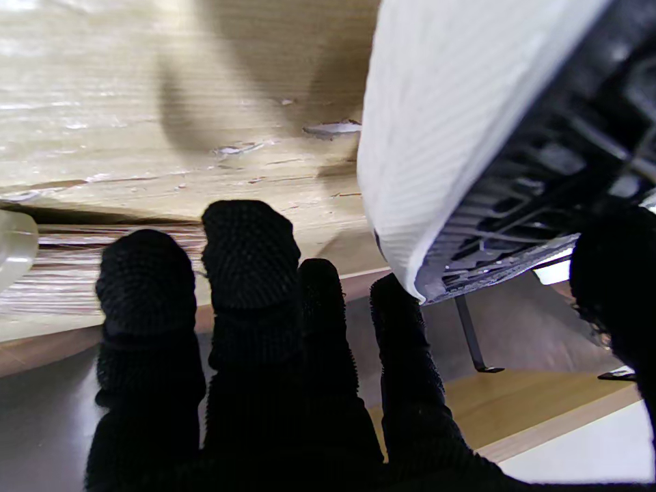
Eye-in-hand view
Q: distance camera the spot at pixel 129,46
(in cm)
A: 6.9 cm
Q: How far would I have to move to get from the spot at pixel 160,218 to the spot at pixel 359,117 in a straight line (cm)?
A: 9.4 cm
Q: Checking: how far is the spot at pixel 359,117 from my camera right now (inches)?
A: 4.6 in
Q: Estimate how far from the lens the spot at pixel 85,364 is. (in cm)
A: 42.1 cm
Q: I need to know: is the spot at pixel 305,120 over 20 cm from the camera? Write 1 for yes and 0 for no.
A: 0
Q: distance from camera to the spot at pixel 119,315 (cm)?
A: 7.5 cm
